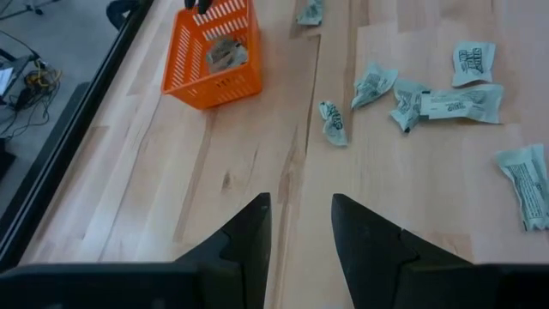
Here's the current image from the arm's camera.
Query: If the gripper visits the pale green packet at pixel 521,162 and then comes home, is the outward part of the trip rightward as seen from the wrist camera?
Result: Yes
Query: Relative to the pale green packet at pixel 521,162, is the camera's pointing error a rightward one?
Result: No
